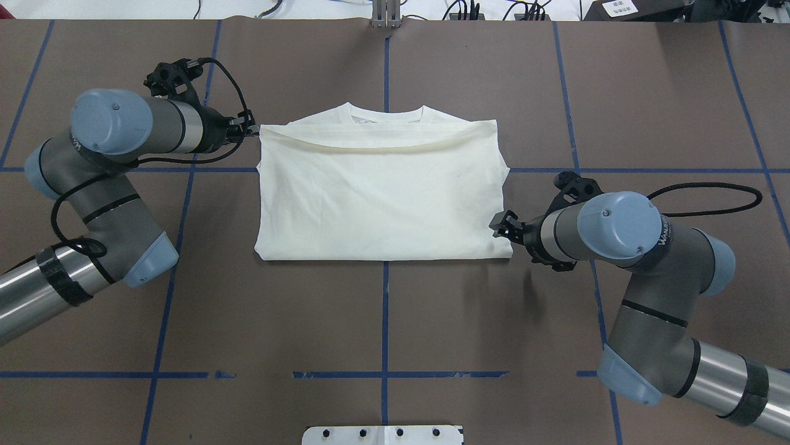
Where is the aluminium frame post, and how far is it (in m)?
(386, 13), 0.991 m
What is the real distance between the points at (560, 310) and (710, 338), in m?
0.274
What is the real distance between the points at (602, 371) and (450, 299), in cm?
31.0
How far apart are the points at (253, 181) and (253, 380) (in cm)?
38.7
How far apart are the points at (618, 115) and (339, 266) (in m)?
0.688
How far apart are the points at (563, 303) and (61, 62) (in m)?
1.202
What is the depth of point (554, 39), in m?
1.025
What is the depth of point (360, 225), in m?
0.845
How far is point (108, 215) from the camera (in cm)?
55.8
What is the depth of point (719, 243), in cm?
51.6
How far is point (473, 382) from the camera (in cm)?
75.7
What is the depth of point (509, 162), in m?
0.904
